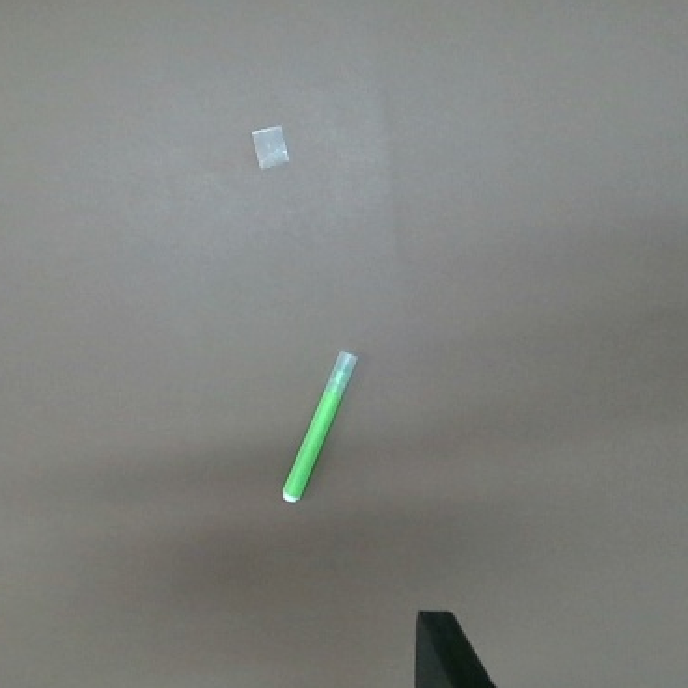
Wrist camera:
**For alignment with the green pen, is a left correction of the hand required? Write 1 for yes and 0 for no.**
0

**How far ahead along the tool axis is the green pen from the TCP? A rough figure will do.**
42 cm

